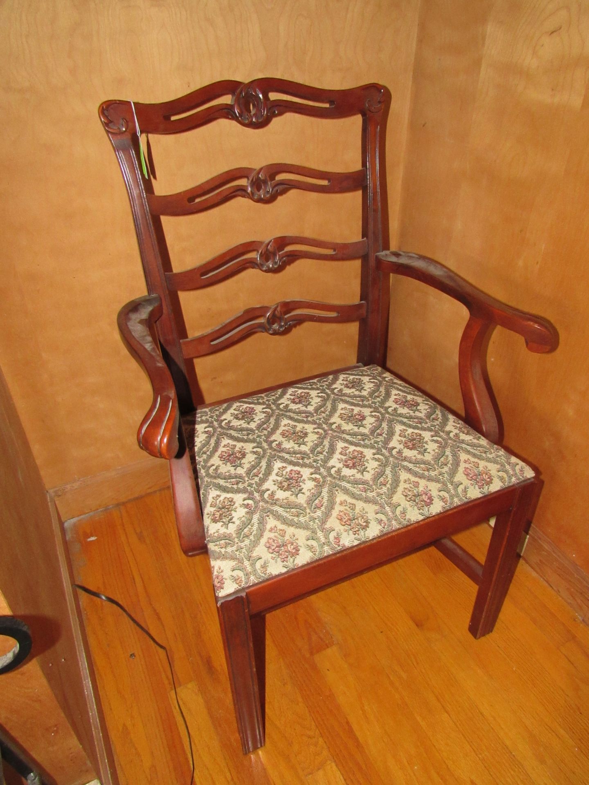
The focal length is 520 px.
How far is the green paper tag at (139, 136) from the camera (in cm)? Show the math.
Opposite edges: (132, 102), (146, 179)
Physical span: about 14.5 cm
Span in the image = sqrt((146 - 132)^2 + (179 - 102)^2) = 78 px
Depth = focal length * physical span / span in the image = 520 * 14.5 / 78 = 96.7 cm
